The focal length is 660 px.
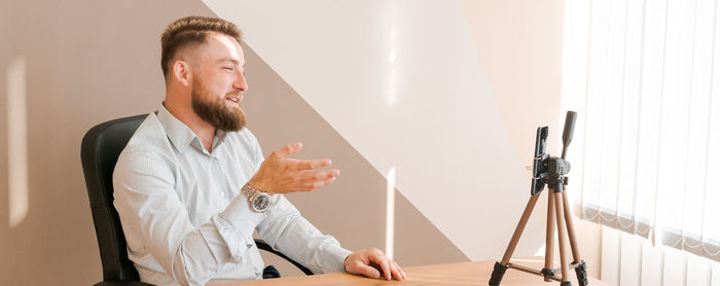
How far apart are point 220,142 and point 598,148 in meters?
1.78

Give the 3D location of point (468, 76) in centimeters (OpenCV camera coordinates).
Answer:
(53, -32, 323)

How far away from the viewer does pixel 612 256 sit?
10.2 feet

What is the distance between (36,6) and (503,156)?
2.20 m

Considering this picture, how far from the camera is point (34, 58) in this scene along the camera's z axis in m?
2.54

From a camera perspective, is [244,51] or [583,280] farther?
[244,51]

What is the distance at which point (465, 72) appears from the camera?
3.22 metres

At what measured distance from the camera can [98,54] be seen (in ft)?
8.68

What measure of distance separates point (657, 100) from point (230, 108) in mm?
1688

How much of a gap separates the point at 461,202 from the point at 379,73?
78 cm

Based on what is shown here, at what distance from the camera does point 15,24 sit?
2.50 meters

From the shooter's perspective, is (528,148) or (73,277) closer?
(73,277)

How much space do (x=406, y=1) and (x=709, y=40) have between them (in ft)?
4.25

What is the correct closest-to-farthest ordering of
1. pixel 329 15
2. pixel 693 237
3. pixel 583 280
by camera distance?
pixel 583 280 < pixel 693 237 < pixel 329 15

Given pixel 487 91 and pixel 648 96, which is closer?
pixel 648 96

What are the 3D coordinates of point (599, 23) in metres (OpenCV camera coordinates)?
(1.10, -0.55, 3.04)

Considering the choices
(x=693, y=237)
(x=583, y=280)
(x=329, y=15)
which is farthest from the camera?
(x=329, y=15)

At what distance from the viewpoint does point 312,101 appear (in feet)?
9.95

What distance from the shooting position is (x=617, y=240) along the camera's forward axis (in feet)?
10.1

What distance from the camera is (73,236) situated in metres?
2.63

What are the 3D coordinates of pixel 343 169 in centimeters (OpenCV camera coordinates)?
(-8, 12, 309)

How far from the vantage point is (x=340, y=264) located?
6.65ft

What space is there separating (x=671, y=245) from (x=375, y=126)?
1.36 meters
